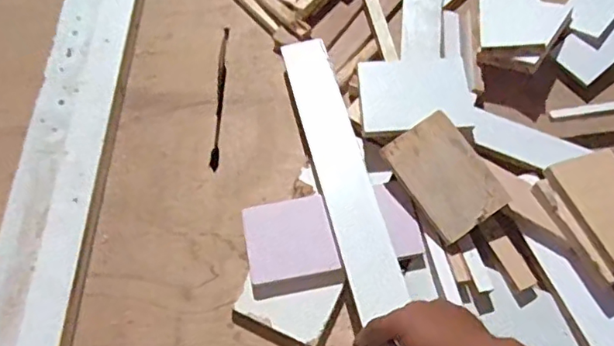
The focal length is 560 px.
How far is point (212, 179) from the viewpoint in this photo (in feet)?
2.634

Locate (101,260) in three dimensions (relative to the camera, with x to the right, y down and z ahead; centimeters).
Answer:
(-27.1, 11.5, 73.4)

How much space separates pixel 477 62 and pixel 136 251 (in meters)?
0.549

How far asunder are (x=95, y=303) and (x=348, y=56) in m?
0.494

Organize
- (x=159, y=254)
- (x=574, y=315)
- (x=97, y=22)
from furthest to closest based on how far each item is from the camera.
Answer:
(x=97, y=22)
(x=159, y=254)
(x=574, y=315)

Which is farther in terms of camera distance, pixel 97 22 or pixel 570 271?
pixel 97 22

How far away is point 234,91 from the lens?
84.3cm

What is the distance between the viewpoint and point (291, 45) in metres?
0.811

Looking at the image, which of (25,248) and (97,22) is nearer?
(25,248)

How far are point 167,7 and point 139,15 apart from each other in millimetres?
47

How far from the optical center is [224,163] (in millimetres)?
811

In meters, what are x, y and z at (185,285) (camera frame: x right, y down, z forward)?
(-0.160, 0.148, 0.733)

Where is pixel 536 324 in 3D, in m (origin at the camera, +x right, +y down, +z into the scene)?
(0.275, 0.182, 0.667)

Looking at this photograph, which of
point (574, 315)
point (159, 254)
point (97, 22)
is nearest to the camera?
point (574, 315)

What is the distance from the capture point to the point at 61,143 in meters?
0.757

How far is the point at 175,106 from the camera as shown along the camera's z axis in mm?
833

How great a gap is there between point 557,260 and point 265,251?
360 millimetres

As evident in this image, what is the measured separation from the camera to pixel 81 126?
30.08 inches

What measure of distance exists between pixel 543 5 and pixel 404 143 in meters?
0.328

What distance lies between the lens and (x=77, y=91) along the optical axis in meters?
0.793

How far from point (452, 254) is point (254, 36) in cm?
44.2

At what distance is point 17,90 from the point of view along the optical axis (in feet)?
2.767

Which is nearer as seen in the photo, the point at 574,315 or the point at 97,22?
the point at 574,315
